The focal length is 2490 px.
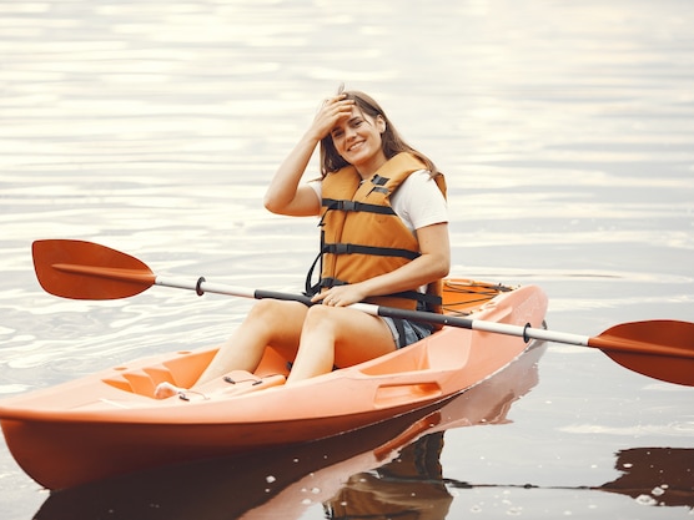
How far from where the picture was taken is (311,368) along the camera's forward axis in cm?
843

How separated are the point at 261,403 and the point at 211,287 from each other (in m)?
1.67

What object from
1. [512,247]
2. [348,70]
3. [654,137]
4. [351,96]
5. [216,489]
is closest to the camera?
[216,489]

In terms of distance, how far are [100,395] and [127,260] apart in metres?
2.04

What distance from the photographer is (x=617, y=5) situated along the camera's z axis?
4141 cm

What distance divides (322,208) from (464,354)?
781mm

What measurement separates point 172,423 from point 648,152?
35.6 feet

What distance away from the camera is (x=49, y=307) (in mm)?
11522

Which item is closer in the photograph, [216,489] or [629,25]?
[216,489]

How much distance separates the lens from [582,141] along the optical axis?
61.7ft

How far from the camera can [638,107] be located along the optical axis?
21276 millimetres

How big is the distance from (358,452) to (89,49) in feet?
72.5

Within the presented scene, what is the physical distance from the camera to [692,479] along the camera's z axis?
7.90m

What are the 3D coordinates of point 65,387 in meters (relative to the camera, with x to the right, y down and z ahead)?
(-0.89, 0.40, 7.86)

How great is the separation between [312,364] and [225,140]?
36.5 ft

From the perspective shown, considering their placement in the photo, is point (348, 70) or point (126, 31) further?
point (126, 31)

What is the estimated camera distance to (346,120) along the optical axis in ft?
29.6

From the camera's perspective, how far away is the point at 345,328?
868cm

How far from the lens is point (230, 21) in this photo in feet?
119

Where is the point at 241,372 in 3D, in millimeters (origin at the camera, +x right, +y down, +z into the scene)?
(-361, 384, 8517)

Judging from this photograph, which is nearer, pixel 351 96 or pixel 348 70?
pixel 351 96

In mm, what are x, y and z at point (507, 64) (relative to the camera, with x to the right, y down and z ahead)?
(1755, -2145, 27258)

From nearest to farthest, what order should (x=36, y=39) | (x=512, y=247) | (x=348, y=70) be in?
(x=512, y=247)
(x=348, y=70)
(x=36, y=39)
